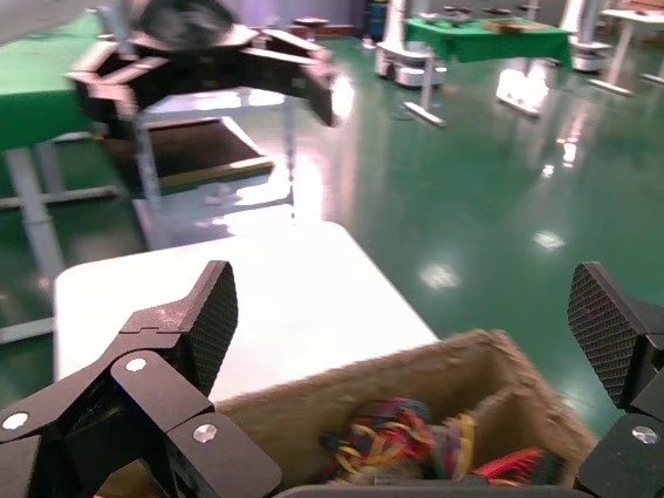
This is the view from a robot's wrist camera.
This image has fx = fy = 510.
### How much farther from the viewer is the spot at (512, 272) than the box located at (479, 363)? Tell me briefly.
Depth difference is 4.8 feet.

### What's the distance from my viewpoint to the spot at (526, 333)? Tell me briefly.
Estimated at 5.4 feet.

